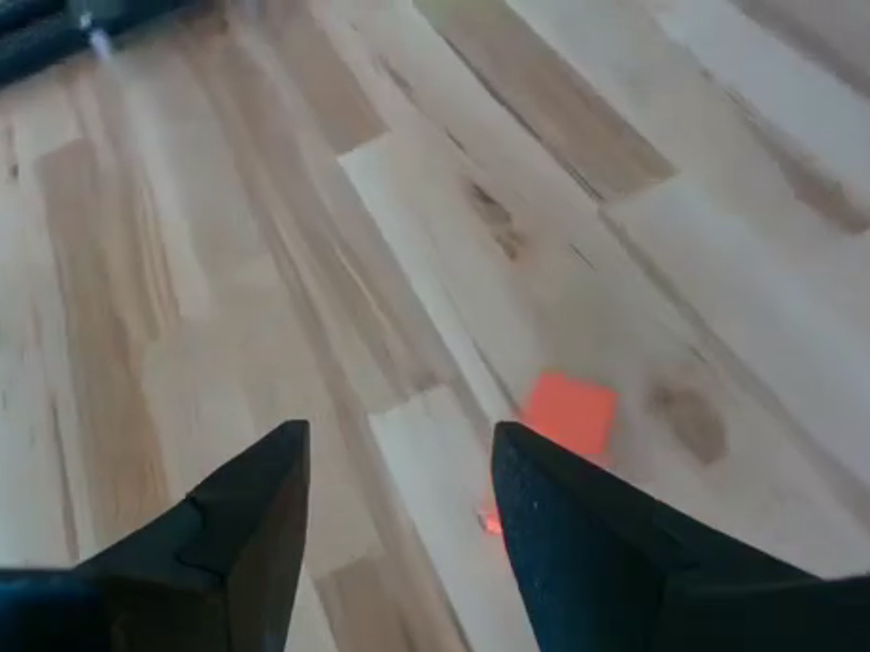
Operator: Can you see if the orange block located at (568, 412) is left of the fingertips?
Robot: no
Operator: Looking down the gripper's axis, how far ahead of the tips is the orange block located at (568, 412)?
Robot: Approximately 4.2 inches.
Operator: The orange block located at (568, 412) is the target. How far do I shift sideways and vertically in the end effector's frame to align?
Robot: 2.6 inches to the right; 1.7 inches down.
